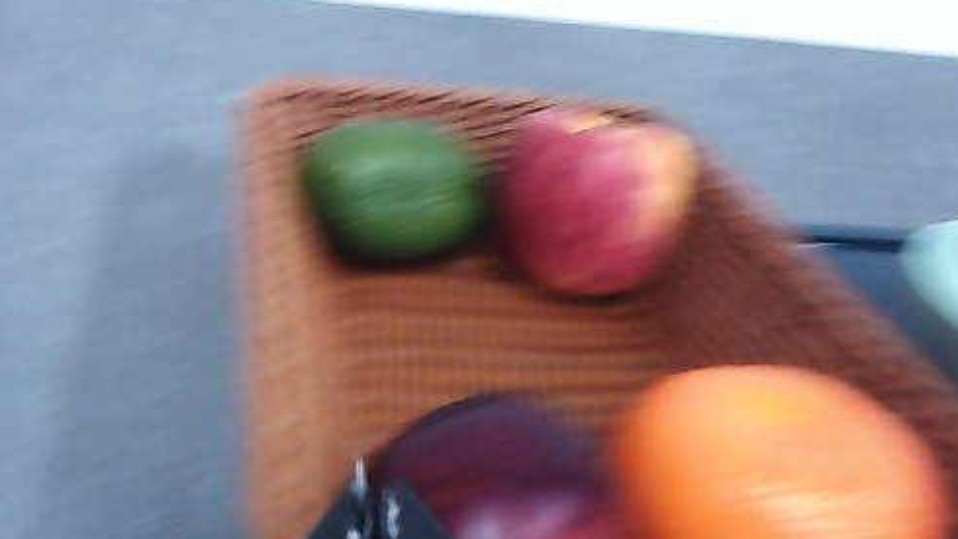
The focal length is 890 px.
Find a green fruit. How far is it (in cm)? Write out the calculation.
Pixel: (394, 187)
Endpoints: (306, 190), (484, 190)
Size in pixels = 484 − 306 = 178 px
Real size ≈ 7.2 cm
Depth = focal length × real size ÷ size in pixels = 890 × 7.2 ÷ 178 = 36.0 cm
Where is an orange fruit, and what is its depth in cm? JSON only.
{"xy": [786, 500], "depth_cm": 20.8}
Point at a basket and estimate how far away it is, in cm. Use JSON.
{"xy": [351, 349], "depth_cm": 32.0}
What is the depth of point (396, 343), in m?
0.328
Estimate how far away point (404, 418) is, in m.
0.297
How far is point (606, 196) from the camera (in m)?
0.328
